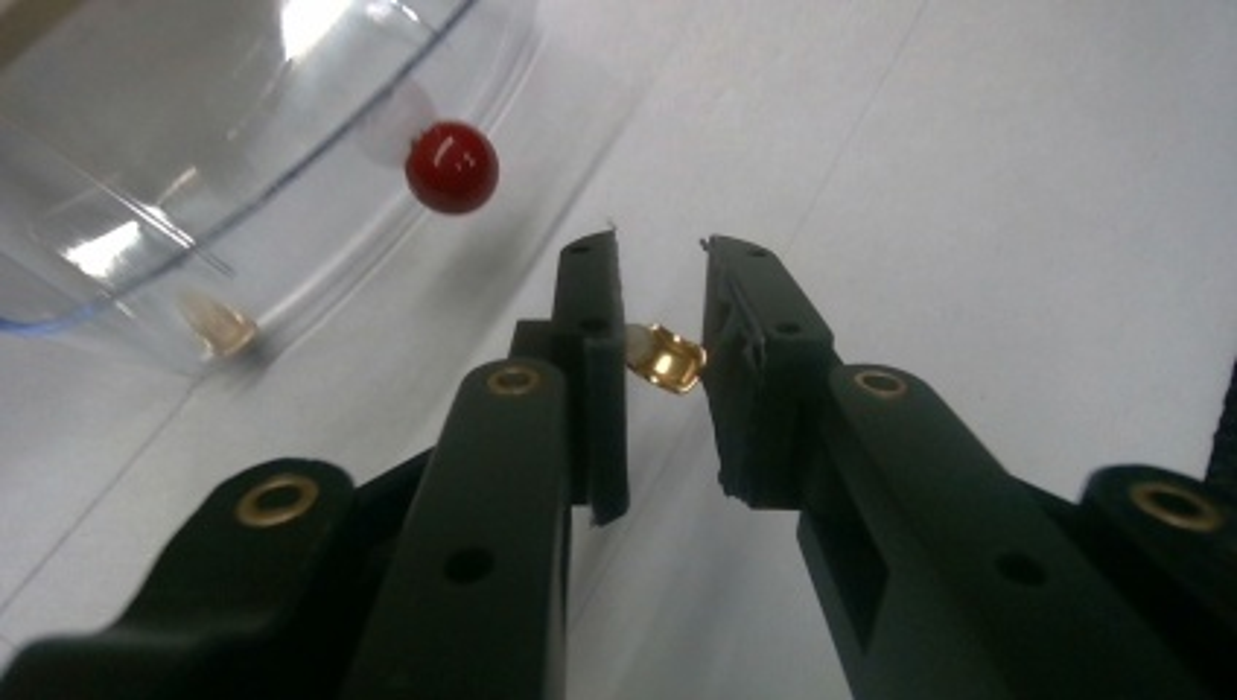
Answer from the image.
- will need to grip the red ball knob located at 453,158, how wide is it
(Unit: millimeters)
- Best guess: 16 millimeters.
